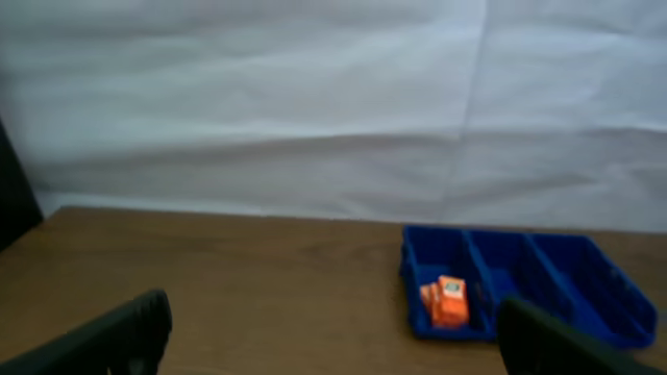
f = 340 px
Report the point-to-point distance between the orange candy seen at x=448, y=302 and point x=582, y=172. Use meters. Point x=582, y=172 lies at a distance from the orange candy seen at x=448, y=302 of about 0.395 m.
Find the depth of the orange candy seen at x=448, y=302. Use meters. From the viewpoint of this photo, the orange candy seen at x=448, y=302 is 0.461 m away.
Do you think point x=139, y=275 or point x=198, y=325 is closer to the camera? Of point x=139, y=275 and point x=198, y=325, the one in front from the camera's view is point x=198, y=325.
